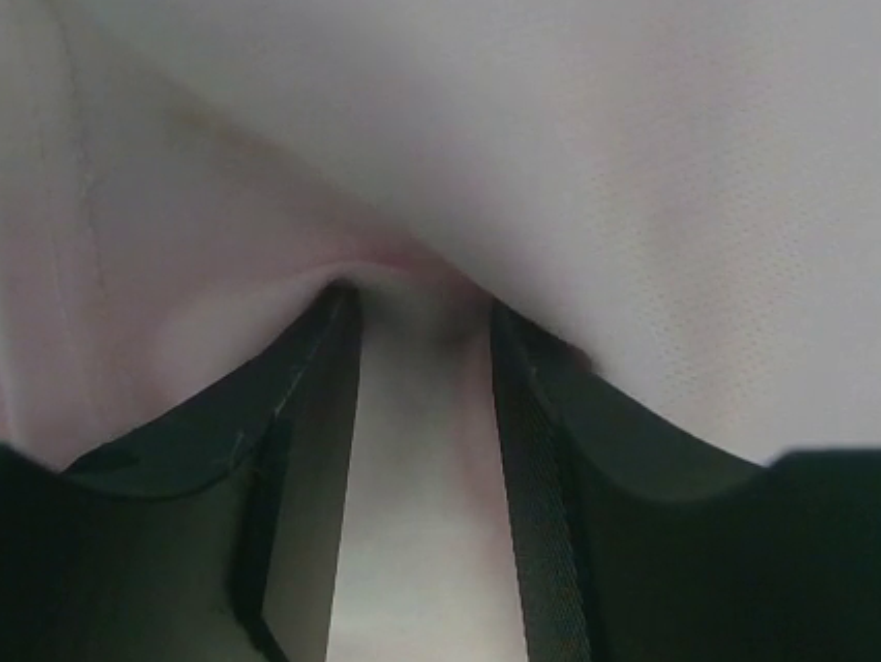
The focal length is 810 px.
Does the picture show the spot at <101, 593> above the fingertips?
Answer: no
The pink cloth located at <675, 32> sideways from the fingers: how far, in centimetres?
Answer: 4.7 centimetres to the right
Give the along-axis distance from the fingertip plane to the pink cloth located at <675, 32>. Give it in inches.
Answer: 1.5 inches
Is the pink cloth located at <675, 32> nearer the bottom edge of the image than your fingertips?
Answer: no
